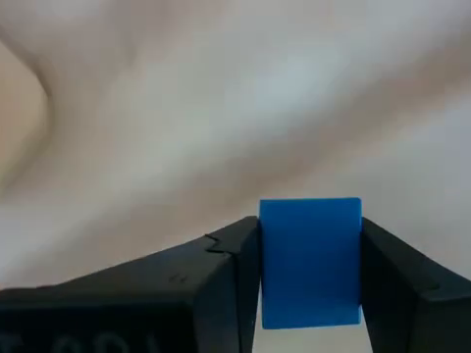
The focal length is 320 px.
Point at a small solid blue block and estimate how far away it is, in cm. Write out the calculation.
Location: (312, 226)
Endpoints: (310, 199), (313, 325)
Apparent size = sqrt((313 - 310)**2 + (325 - 199)**2) = 126 px
Actual size ~ 3.7 cm
Distance = focal length * actual size / apparent size = 320 * 3.7 / 126 = 9.4 cm
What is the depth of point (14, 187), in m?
0.18
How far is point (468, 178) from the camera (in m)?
0.15
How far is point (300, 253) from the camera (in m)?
0.09
